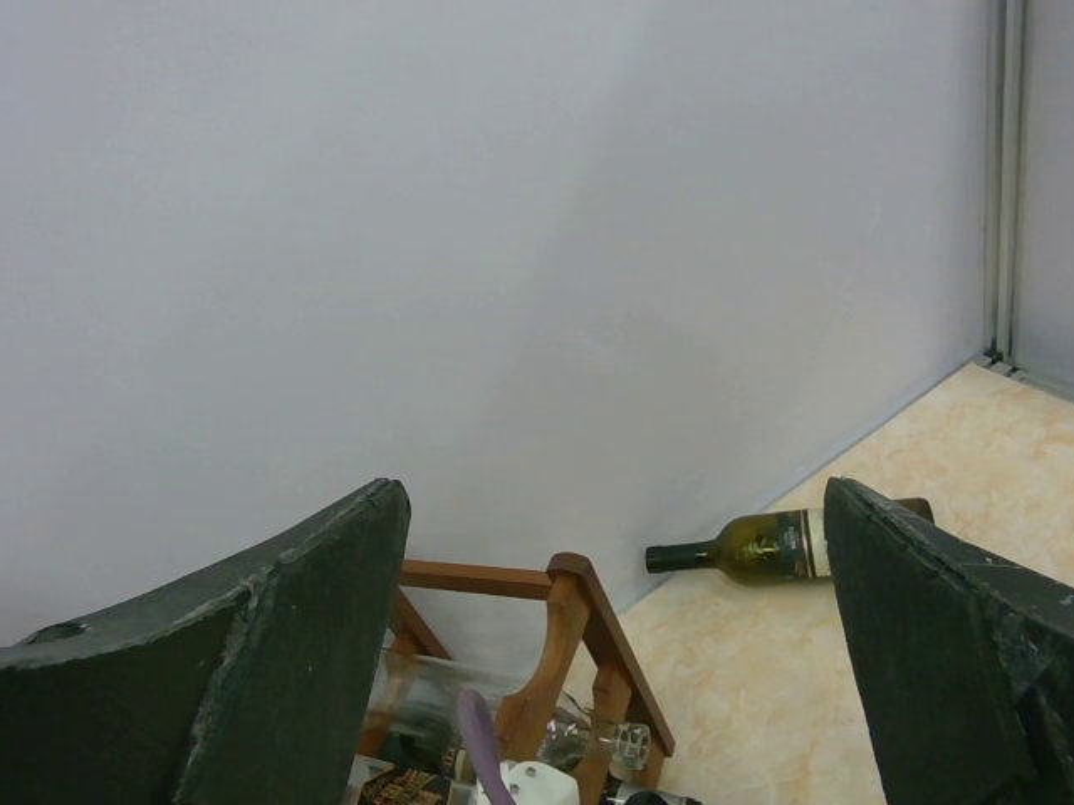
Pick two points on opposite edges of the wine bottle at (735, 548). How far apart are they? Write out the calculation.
True size ≈ 6.2 cm
Endpoints: (732, 520), (739, 580)
Size in the image = √((739 − 732)² + (580 − 520)²) = 60 px
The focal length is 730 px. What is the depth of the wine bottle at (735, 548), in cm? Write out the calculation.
Distance from the camera = focal length × true size ÷ size in the image = 730 × 6.2 ÷ 60 = 75.4 cm
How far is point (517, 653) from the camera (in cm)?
76.6
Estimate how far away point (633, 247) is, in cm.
64.6
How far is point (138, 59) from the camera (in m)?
0.426
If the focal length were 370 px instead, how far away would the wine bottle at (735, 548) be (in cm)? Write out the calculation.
Distance from the camera = focal length × true size ÷ size in the image = 370 × 6.2 ÷ 60 = 38.2 cm
